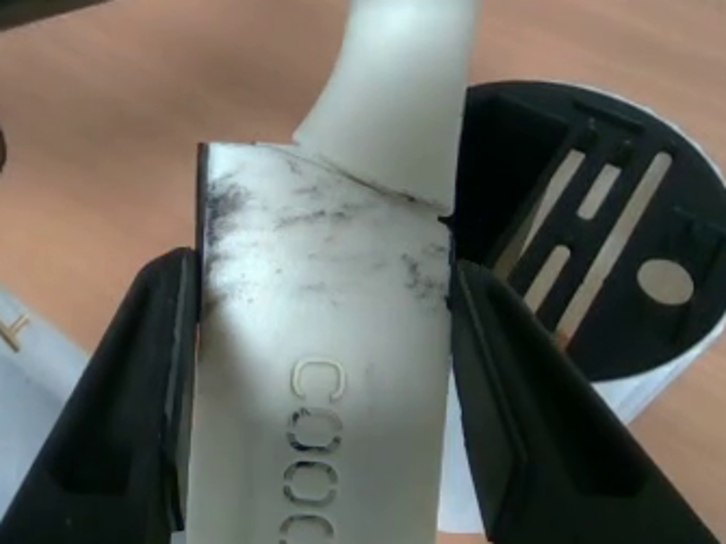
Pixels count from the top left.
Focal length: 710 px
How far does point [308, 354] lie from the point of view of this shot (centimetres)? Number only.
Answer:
12.3
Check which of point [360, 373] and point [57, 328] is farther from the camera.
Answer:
point [57, 328]
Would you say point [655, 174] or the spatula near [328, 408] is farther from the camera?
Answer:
point [655, 174]
